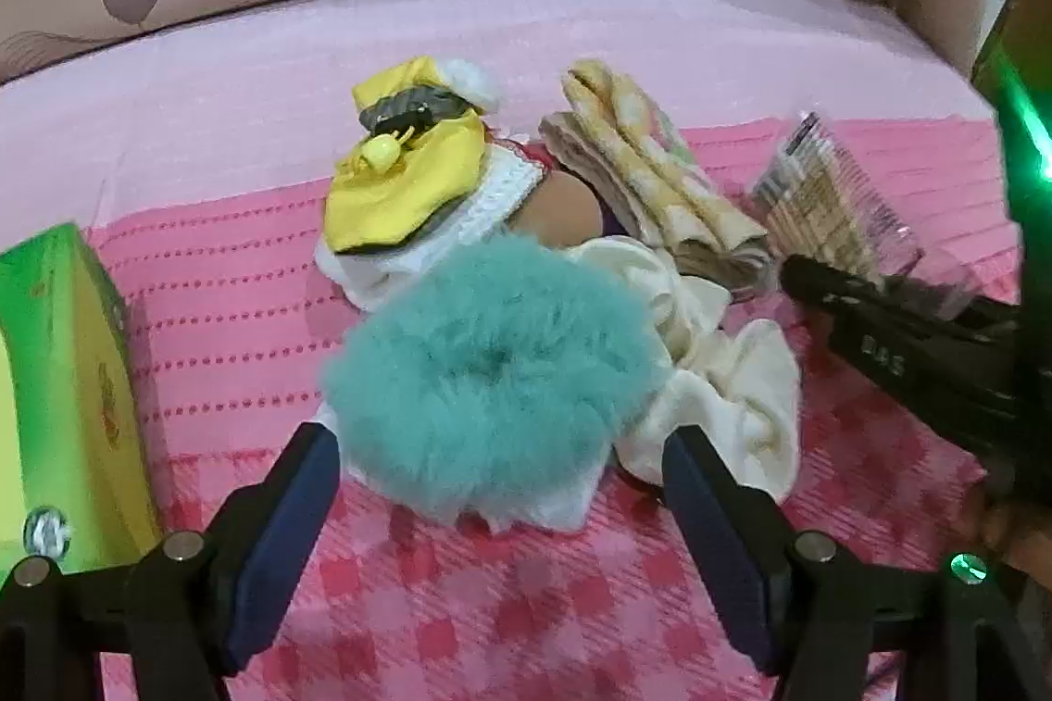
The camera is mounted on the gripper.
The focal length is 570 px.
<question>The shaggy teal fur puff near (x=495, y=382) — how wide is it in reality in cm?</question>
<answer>8.3 cm</answer>
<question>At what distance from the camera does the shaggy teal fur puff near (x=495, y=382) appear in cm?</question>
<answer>13.9 cm</answer>
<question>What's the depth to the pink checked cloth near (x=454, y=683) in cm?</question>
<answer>13.9 cm</answer>
